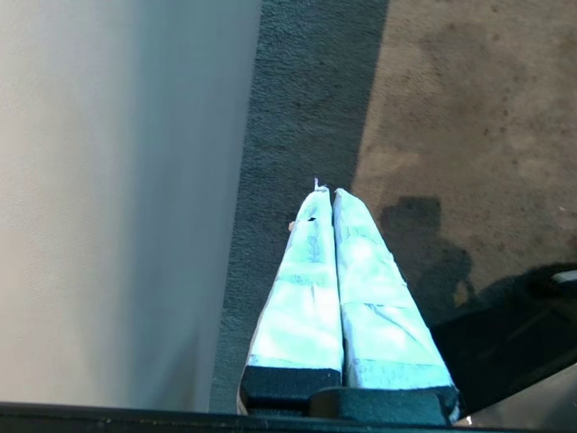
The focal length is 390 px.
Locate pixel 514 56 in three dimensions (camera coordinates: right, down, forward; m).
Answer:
(0.264, -0.187, 0.452)

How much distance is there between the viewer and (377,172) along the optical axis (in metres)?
0.495

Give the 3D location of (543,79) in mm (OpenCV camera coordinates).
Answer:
(302, -162, 456)

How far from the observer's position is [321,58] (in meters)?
0.463

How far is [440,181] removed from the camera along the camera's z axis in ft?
1.619

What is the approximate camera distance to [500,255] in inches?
20.25

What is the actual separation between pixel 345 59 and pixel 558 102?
0.860ft

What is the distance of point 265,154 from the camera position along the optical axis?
1.627 feet

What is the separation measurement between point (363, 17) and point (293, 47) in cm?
8.8

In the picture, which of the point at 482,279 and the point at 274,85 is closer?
the point at 274,85

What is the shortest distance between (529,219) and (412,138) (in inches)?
7.48

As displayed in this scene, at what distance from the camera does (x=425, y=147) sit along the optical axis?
0.484 m

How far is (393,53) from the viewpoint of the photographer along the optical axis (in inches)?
18.03

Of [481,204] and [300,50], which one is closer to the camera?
[300,50]

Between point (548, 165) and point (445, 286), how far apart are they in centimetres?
20.1

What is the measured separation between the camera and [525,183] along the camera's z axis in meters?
0.488

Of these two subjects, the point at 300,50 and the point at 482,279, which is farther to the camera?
the point at 482,279

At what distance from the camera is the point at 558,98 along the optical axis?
46.0cm

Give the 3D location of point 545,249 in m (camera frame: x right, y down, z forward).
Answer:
(0.342, 0.044, 0.508)

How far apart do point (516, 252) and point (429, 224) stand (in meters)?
0.125

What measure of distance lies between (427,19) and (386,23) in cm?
4.7
